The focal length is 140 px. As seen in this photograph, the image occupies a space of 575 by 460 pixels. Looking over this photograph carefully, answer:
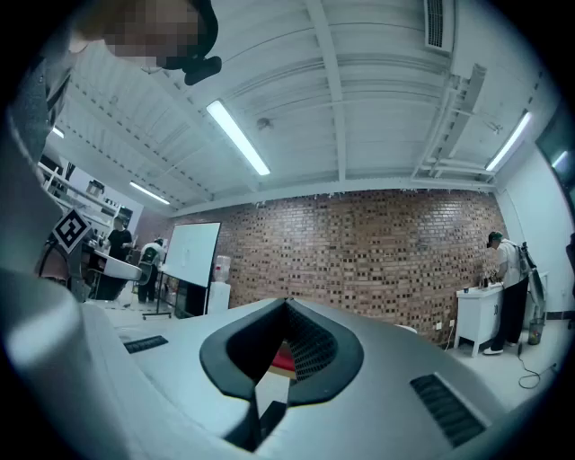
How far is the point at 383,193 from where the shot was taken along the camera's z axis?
209.8 cm

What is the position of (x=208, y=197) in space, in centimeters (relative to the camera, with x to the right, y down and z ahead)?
(-231.5, -94.8, 375.6)

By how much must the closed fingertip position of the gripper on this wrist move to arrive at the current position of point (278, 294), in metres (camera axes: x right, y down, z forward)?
(-0.094, 1.031, 1.992)

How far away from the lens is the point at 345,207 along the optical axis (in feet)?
7.383

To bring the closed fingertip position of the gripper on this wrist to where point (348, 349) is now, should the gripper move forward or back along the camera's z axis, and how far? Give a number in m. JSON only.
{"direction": "back", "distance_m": 0.039}

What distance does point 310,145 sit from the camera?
2.074 m

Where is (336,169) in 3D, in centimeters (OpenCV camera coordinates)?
(103.9, -119.6, 252.4)

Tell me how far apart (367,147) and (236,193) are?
324.8cm

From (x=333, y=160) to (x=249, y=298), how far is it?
2996 mm

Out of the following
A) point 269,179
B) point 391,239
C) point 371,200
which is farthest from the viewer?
point 269,179

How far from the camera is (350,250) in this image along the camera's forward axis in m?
1.962

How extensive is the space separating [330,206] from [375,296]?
1.625 meters

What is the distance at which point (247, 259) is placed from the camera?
254.2 cm

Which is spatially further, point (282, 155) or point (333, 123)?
point (282, 155)

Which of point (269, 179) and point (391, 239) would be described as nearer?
point (391, 239)

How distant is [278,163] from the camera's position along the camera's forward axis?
8.311ft

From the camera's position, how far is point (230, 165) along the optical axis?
2.571 metres

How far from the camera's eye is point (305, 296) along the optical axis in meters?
1.943

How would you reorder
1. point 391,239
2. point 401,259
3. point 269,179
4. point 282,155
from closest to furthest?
point 401,259
point 391,239
point 282,155
point 269,179

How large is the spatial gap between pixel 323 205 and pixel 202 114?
255.9 cm

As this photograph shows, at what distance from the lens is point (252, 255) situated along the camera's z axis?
8.303 feet

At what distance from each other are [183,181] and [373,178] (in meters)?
4.440

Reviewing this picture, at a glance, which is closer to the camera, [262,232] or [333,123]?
[333,123]

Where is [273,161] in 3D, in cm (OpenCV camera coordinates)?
(-22.6, -131.7, 249.6)

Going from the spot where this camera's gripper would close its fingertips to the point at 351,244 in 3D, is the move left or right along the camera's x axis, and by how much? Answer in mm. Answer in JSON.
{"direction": "right", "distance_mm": 1047}

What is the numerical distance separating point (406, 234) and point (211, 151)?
378.4cm

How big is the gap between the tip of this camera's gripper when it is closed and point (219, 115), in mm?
1922
